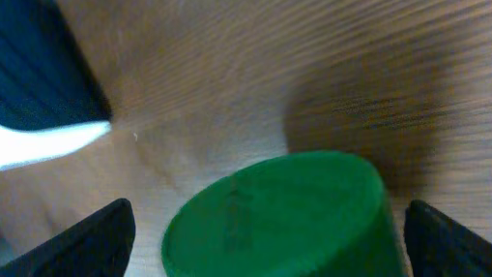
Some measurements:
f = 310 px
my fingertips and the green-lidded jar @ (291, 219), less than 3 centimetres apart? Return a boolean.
True

